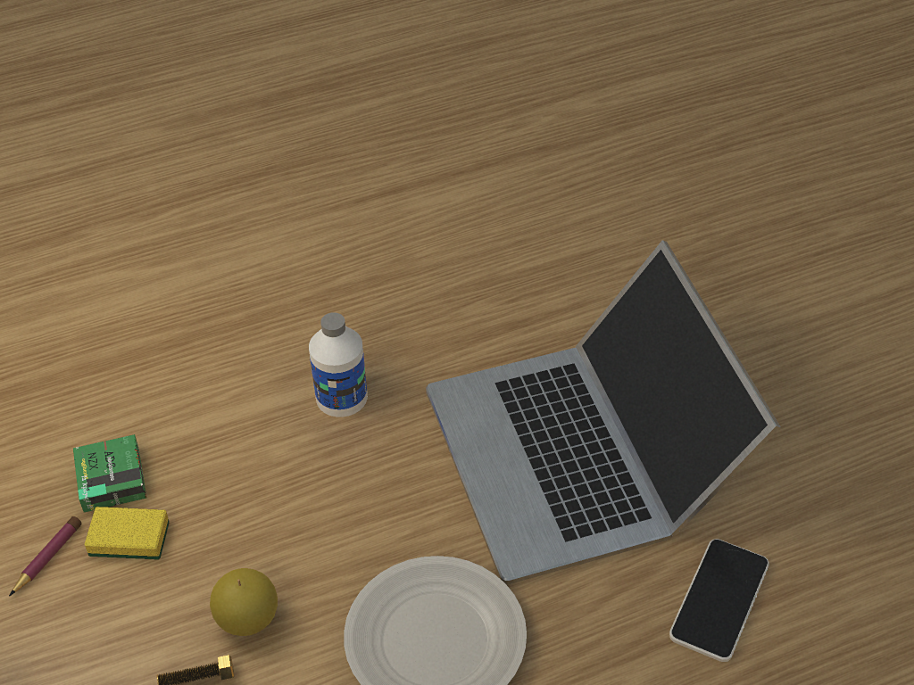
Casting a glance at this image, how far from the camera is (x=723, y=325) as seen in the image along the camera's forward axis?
1.87 meters

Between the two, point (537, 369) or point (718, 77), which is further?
point (718, 77)

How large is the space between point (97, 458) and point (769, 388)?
0.87 m

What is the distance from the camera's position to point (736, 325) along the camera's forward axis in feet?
6.14

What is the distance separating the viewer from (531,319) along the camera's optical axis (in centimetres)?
188.6

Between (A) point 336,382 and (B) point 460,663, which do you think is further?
(A) point 336,382

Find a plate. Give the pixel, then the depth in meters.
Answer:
(435, 626), 1.555 meters

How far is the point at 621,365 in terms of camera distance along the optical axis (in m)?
1.75

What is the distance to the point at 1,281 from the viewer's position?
1.95m

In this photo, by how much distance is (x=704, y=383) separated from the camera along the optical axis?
1.63 m

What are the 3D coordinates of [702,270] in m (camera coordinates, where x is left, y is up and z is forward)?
(-0.350, 0.103, 1.947)

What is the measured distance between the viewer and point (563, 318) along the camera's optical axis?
1886mm

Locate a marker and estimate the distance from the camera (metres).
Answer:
(47, 553), 1.619 metres

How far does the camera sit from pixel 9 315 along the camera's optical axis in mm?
1906

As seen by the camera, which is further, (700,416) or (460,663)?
(700,416)

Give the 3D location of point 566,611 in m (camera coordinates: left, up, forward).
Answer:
(-0.126, -0.310, 1.571)

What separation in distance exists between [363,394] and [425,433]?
0.10m

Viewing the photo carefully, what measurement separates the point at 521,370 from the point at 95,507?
57.0cm

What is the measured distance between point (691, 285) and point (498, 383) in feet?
0.94
